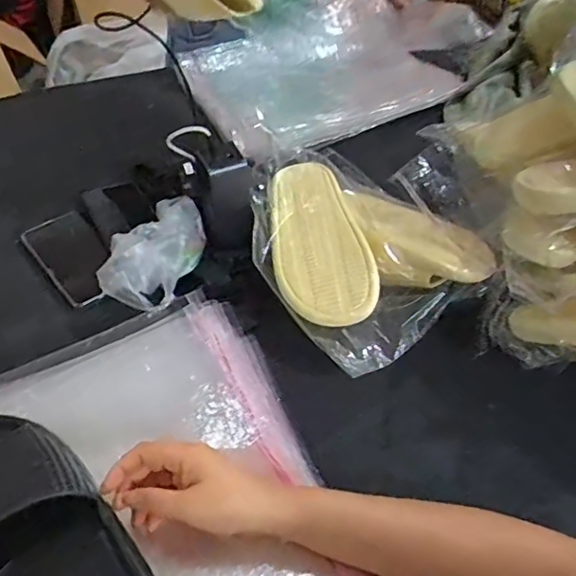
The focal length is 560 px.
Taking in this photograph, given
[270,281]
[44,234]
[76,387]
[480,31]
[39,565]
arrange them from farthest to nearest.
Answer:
1. [480,31]
2. [44,234]
3. [270,281]
4. [76,387]
5. [39,565]

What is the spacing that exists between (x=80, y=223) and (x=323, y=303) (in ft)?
1.106

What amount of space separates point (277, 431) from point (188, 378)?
0.093 meters

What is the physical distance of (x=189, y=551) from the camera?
457 millimetres

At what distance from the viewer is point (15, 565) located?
1.291 ft

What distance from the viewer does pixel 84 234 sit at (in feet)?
2.287

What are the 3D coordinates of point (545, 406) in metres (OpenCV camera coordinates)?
(0.260, 0.120, 0.570)

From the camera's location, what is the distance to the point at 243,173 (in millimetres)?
620

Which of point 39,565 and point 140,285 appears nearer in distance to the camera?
point 39,565

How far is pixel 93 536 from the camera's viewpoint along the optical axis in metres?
0.406

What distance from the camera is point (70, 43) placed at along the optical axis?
7.386 feet

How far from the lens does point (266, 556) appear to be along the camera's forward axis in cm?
45.2

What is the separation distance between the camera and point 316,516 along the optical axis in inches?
16.45

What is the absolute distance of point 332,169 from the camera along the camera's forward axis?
27.18 inches

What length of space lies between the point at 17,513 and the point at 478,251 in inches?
18.85

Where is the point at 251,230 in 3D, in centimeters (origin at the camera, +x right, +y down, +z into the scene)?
(-4.1, -6.4, 63.3)

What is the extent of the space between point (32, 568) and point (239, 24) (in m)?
0.736

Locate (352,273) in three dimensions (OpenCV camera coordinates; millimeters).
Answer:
(67, -15, 581)

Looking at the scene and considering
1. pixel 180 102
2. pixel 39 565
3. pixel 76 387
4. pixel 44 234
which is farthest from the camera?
pixel 180 102

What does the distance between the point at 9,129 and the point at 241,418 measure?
0.629 meters

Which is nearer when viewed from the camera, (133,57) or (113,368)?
(113,368)

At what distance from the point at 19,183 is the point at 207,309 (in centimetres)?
40.7

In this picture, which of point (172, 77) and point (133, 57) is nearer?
point (172, 77)
